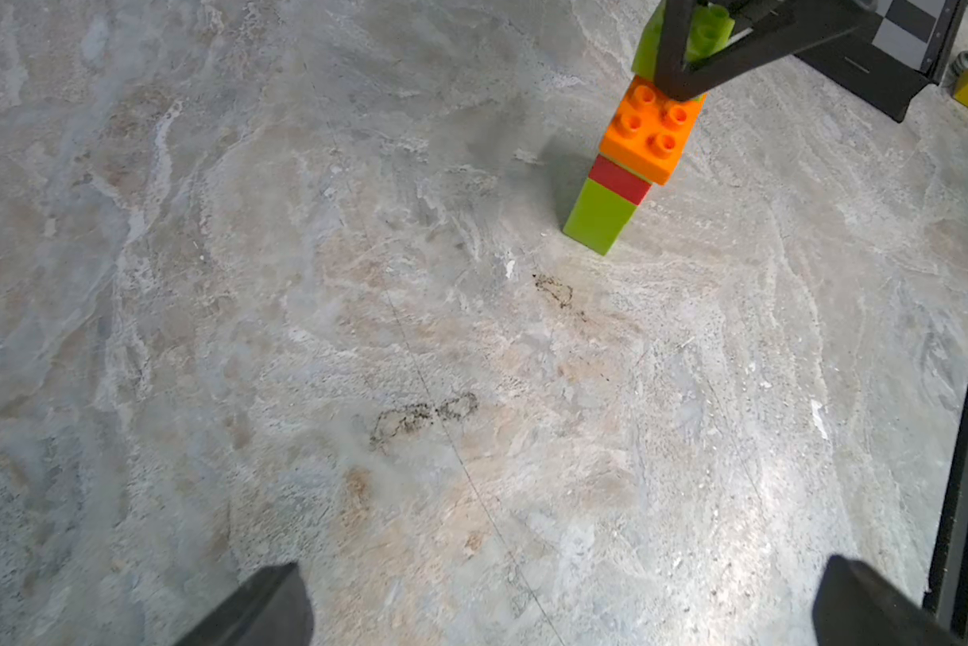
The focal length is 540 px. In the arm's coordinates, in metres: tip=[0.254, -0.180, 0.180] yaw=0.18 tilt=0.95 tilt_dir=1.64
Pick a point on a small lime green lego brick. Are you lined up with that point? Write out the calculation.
Small lime green lego brick: pixel (598, 218)
Spot straight below the gripper: (497, 578)
Gap right in the picture: about 0.047 m
Gap up in the picture: about 0.174 m
Picture right, in the arm's axes = (cos(yaw), sin(yaw)) = (cos(0.18), sin(0.18)) = (0.984, 0.179)
Picture up, in the arm's axes = (-sin(yaw), cos(yaw)) = (-0.179, 0.984)
Move = gap right * picture right + gap up * picture up = 0.047 * (0.984, 0.179) + 0.174 * (-0.179, 0.984) = (0.015, 0.180) m
Target = tip + move = (0.254, -0.180) + (0.015, 0.180) = (0.269, 0.000) m
Distance to move = sqrt(0.015^2 + 0.180^2) = 0.181 m
Lined up (within 0.02 m)? 0.181 >= 0.02, so no
